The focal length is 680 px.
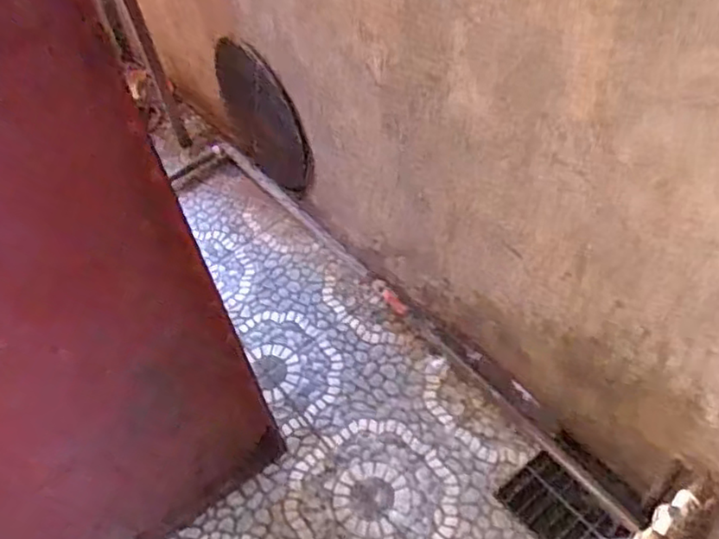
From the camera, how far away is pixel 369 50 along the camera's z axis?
1.27 m

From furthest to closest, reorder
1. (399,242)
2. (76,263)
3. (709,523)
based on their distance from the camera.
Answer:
(399,242) > (709,523) > (76,263)

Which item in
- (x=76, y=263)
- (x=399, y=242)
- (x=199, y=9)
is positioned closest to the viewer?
(x=76, y=263)

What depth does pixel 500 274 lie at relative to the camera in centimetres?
133.9

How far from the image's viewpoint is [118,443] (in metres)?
1.19

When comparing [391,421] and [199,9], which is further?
[199,9]

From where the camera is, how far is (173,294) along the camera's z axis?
1.04 m

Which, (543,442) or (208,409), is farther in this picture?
(543,442)

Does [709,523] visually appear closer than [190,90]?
Yes

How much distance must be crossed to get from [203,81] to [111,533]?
1.37m

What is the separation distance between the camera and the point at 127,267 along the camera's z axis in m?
0.98

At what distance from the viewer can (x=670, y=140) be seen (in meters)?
0.85

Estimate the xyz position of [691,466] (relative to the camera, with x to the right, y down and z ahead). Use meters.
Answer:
(0.562, 0.332, 1.143)

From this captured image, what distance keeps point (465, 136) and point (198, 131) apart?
122.6 centimetres

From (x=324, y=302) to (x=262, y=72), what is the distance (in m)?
0.62

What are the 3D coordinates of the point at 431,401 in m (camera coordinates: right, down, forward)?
(0.165, 0.301, 1.544)

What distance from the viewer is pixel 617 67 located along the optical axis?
0.86 meters

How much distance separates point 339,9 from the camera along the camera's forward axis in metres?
1.28

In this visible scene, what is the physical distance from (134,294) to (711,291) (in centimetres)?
82.7

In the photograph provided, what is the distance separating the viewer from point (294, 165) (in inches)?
72.96

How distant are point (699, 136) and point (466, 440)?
2.841 feet

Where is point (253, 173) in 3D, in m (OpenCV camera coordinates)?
(-0.310, -0.282, 1.979)

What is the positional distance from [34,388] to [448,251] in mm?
837
